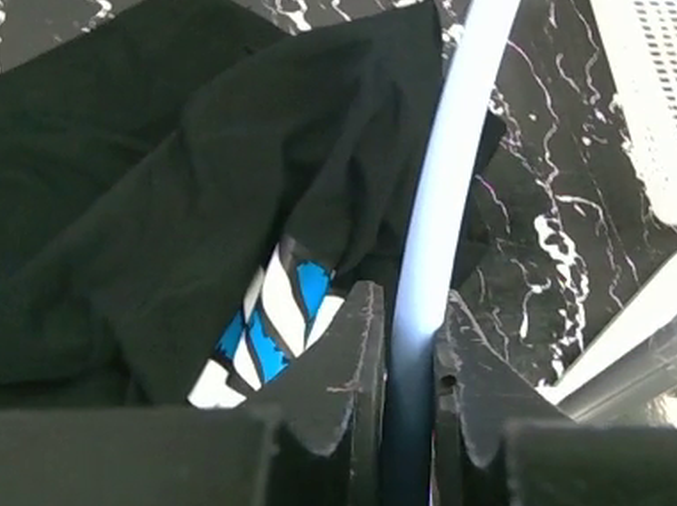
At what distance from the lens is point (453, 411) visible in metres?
0.079

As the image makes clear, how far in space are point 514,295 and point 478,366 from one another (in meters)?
0.428

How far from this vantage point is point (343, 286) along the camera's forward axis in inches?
17.46

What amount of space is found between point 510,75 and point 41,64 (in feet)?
1.237

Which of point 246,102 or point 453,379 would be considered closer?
point 453,379

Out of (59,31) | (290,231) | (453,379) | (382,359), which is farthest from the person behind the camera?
(59,31)

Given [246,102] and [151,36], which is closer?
[246,102]

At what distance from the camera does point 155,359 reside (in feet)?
1.319

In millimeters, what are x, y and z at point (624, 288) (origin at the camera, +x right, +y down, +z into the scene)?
(218, 28, 510)

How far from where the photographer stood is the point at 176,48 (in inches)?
21.72

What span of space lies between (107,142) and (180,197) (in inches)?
4.04

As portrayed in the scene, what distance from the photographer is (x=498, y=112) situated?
56.2cm

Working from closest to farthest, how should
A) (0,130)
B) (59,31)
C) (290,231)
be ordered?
(290,231), (0,130), (59,31)

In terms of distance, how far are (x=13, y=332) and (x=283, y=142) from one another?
18.6 cm

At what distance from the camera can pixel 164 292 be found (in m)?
0.397

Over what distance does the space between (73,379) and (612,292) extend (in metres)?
0.371

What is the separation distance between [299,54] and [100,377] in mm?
226

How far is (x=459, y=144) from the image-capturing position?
0.122 m

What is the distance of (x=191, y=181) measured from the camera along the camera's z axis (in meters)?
0.448

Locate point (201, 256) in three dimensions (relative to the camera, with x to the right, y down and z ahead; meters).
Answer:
(-0.076, 0.001, 0.404)

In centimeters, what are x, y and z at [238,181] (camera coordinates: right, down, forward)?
(-5.8, -4.3, 41.9)

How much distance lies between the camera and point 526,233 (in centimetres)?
52.4
